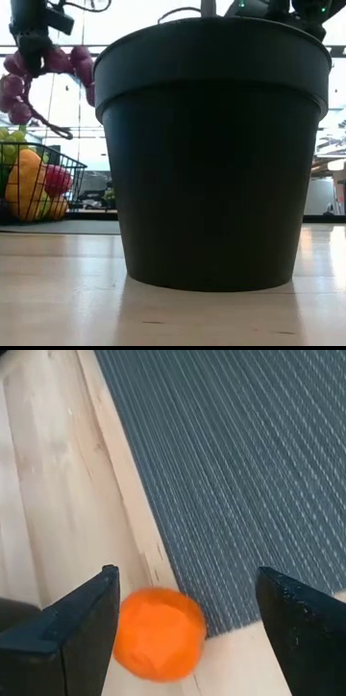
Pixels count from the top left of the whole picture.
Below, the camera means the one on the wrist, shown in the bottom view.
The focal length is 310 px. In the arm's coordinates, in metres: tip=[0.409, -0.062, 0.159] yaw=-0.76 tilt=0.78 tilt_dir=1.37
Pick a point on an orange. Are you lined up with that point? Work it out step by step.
Orange: at (158, 633)
Where the gripper would land if lowered straight down: (269, 599)
Offset right in the image ≈ -0.066 m
Offset up in the image ≈ -0.024 m
Image right, in the arm's axes = (cos(yaw), sin(yaw)) = (cos(-0.76), sin(-0.76)) = (0.725, -0.689)
Image up, in the arm's axes = (-sin(yaw), cos(yaw)) = (0.689, 0.725)
Move = offset right × image right + offset up × image up = -0.066 × (0.725, -0.689) + (-0.024) × (0.689, 0.725) = (-0.064, 0.028) m
Goal = tip + move = (0.409, -0.062) + (-0.064, 0.028) = (0.345, -0.034) m
Length of the move = √((-0.064)² + 0.028²) = 0.070 m
Lined up (within 0.02 m)? 0.070 ≥ 0.02, so no
